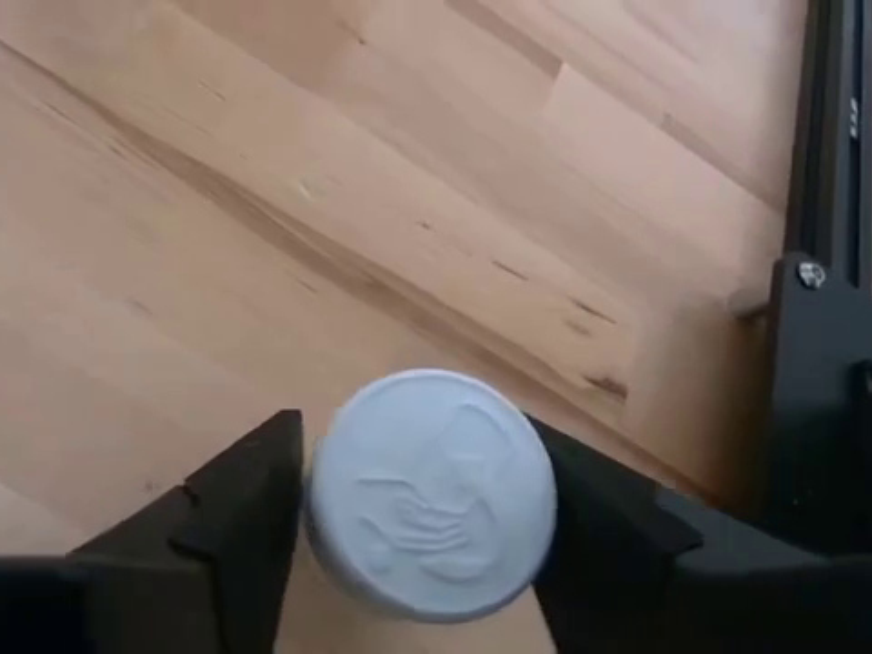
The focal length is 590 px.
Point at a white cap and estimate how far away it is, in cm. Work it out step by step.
Pixel: (431, 487)
Edge pixels: (328, 433), (542, 561)
Size in pixels = √((542 − 328)² + (561 − 433)²) = 249 px
Actual size ≈ 3.2 cm
Depth = focal length × actual size ÷ size in pixels = 590 × 3.2 ÷ 249 = 7.6 cm
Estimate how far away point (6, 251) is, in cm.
13.9
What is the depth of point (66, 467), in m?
0.127
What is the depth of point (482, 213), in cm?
19.2
